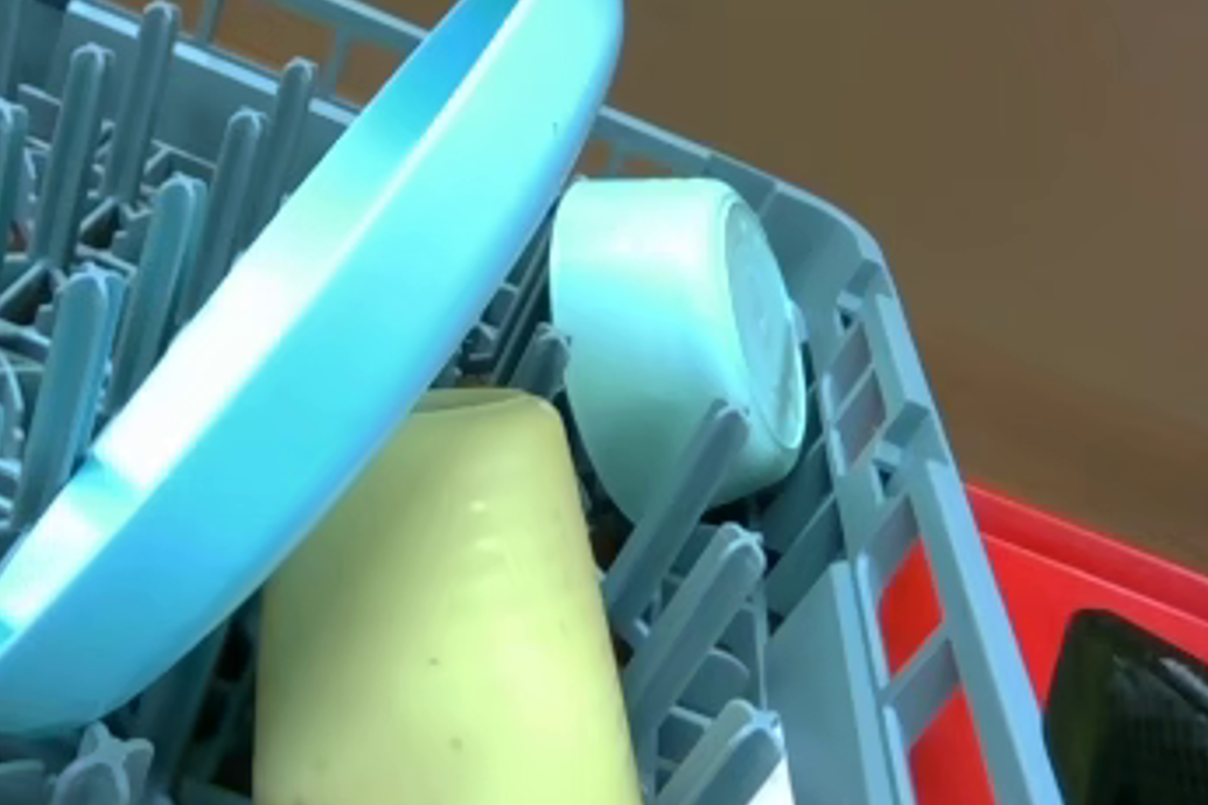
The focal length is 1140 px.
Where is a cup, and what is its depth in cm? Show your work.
Position in the image: (432, 652)
Edge pixels: (257, 642), (611, 642)
Apparent span = 611 - 257 = 354 px
Real span ~ 6.8 cm
Depth = focal length * real span / apparent span = 1140 * 6.8 / 354 = 21.9 cm
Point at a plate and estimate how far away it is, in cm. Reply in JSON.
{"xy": [330, 337], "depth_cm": 16.7}
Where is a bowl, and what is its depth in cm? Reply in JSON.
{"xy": [681, 320], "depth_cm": 32.2}
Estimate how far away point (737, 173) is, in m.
0.447
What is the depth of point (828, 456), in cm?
36.8
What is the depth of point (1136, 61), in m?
0.571
